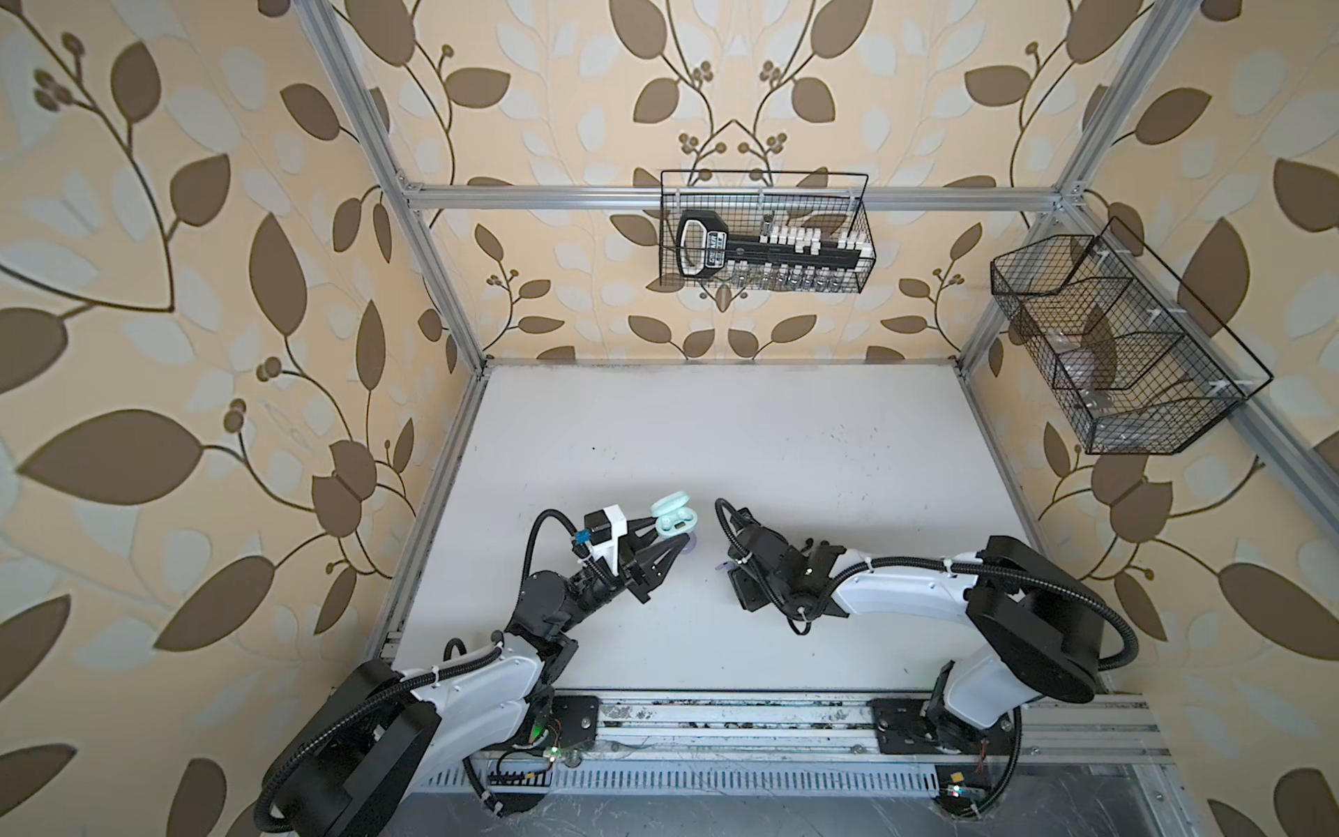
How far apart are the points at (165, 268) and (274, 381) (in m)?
0.173
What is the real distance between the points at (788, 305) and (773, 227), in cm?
33.9
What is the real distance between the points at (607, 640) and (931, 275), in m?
0.969
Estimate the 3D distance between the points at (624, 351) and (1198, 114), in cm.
103.7
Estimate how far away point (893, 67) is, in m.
0.788
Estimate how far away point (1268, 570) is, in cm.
61.3
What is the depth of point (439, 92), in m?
0.820
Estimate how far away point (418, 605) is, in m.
0.882
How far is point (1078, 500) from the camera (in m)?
0.917
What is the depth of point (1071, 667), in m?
0.433
